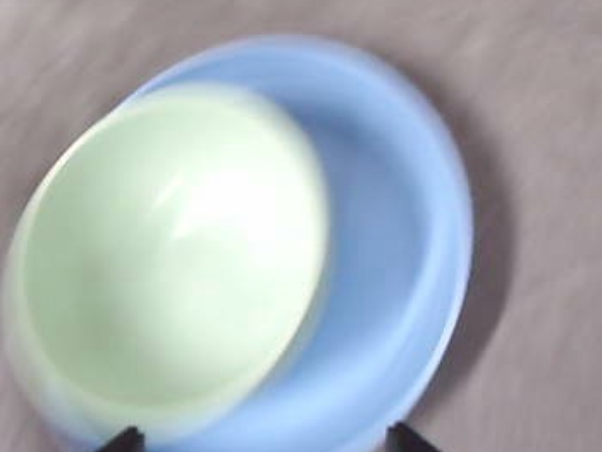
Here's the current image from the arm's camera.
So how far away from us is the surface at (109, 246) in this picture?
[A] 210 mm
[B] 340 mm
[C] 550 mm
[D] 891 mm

[B]

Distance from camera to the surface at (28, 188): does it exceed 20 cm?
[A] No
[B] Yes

[B]

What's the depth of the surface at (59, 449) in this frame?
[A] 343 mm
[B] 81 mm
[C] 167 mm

[A]

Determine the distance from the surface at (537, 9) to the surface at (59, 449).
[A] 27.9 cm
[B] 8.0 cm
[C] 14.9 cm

[A]

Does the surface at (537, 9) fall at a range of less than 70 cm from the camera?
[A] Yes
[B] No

[A]

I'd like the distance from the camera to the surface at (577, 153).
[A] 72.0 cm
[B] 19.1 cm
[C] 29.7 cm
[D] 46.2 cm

[C]

